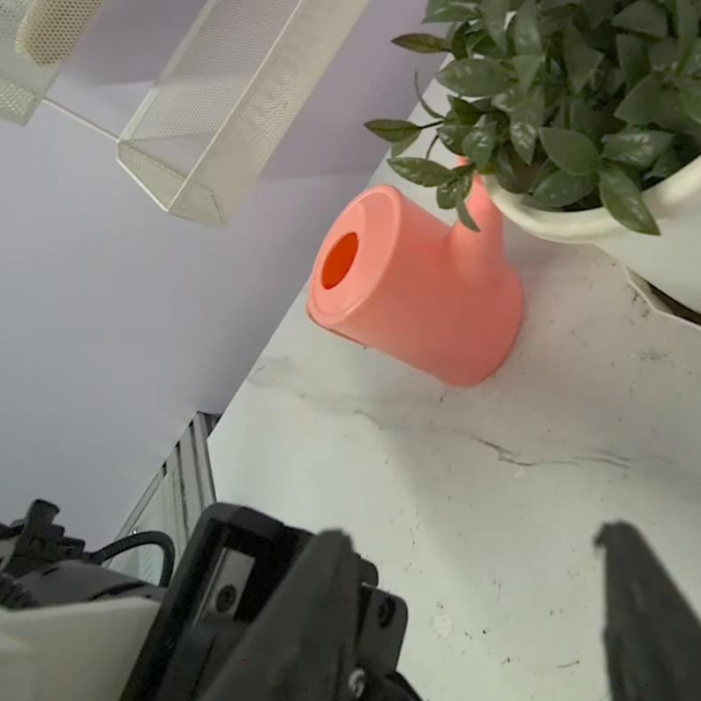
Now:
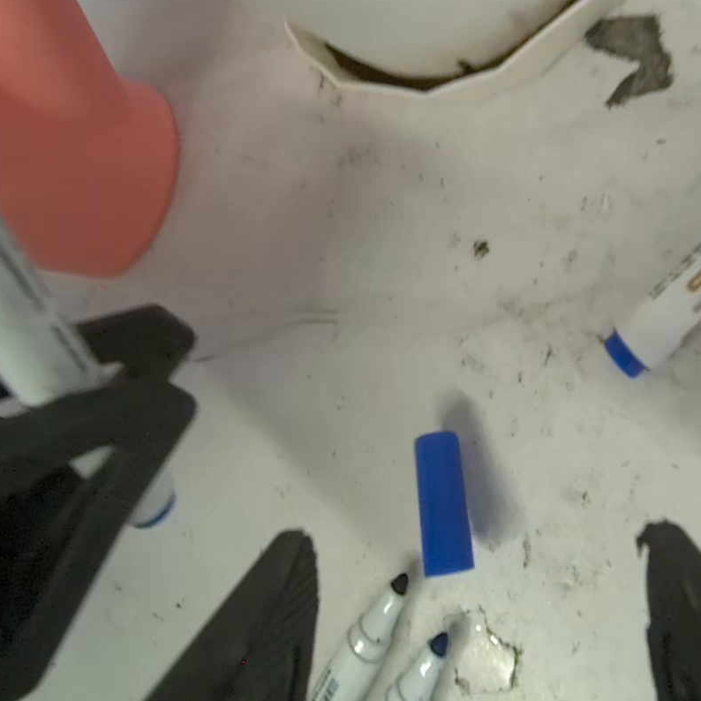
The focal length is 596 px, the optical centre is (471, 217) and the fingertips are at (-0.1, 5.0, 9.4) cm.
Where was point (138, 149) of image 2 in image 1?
[504, 312]
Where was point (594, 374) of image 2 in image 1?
out of view
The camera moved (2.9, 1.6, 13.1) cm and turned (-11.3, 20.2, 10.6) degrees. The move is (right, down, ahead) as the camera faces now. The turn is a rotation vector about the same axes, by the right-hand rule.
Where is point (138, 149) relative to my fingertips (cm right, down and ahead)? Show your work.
Match in image 1: (504, 312)
Lens distortion: small
With the camera's turn undone = (504, 312) rotated by (11.3, -20.2, -10.6) degrees = (297, 207)
Parallax in x = 297 - 138 = 159 px
Pixels from centre = 297 - 471 = -174 px
Depth = (focal length × move right - pixels from centre × move ahead) / parallax = (596 × 2.9 - (-174) × 13.1) / 159 = (1728.4 - (-2279.4)) / 159 = 4007.8 / 159 = 25.2 cm
Right of the camera ≈ -14.1 cm
Down from the camera ≈ -2.7 cm
Offset = (right, down, depth) - fingertips = (-14.1, -2.7, 25.2) - (-0.1, 5.0, 9.4) = (-14.0, -7.7, 15.8) cm
Between the fingers? no
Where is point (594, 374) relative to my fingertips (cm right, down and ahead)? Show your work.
Match in image 1: out of view, so can't triangulate
Depth ≈ 16.8 cm
Right of the camera ≈ 3.5 cm
Down from the camera ≈ 4.2 cm
Offset = (right, down, depth) - fingertips = (3.5, 4.2, 16.8) - (-0.1, 5.0, 9.4) = (3.6, -0.8, 7.4) cm
Between the fingers? no
